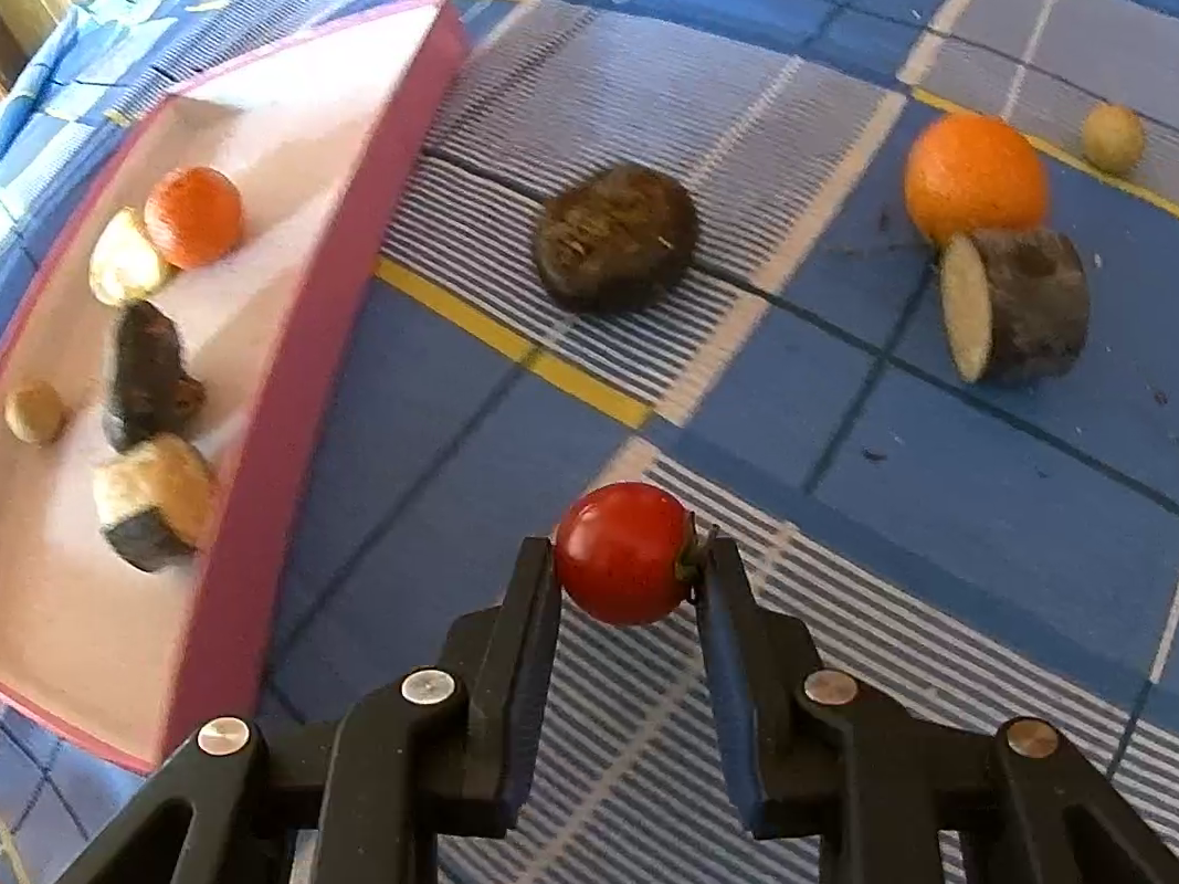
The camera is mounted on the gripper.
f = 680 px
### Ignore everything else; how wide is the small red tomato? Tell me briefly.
Edge to edge, the small red tomato spans 0.023 m.

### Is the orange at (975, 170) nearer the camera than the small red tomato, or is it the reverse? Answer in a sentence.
Weighing the orange at (975, 170) against the small red tomato for camera distance, the nearer is the small red tomato.

